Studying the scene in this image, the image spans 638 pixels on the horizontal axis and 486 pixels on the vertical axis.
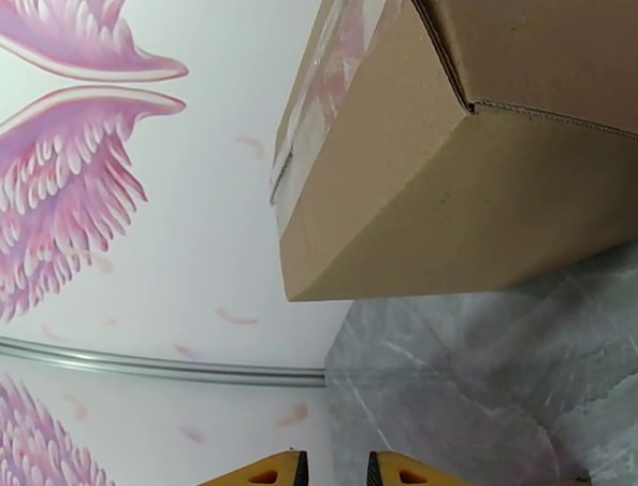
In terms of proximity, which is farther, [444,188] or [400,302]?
[400,302]

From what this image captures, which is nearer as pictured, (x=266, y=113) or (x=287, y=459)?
(x=287, y=459)

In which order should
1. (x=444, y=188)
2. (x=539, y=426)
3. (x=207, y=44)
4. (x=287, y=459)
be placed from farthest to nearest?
1. (x=207, y=44)
2. (x=539, y=426)
3. (x=444, y=188)
4. (x=287, y=459)

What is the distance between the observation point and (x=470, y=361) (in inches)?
14.17

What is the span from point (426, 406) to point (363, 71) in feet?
1.243

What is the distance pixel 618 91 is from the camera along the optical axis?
10.3 centimetres

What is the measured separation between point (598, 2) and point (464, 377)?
321 millimetres

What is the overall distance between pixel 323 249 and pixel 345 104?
0.076m

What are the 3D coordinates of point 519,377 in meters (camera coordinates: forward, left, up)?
(0.291, -0.142, -0.096)

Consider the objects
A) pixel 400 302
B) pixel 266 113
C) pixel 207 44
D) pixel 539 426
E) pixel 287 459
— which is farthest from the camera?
pixel 400 302

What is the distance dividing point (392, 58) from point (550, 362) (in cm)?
23.6

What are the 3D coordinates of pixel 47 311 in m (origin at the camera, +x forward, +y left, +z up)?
(0.710, 0.497, -0.124)

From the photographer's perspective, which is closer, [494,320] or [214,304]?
[494,320]

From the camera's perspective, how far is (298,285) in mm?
268

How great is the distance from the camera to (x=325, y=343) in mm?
814

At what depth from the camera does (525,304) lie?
29.5cm

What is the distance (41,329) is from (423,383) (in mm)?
729

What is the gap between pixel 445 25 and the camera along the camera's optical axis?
0.093m

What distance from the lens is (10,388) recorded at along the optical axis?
73.9 centimetres

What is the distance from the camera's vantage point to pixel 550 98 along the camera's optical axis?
0.304ft

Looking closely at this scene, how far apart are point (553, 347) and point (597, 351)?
42mm

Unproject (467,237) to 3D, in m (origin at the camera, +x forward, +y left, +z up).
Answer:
(0.172, -0.058, 0.002)

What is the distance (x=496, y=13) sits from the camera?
97 mm
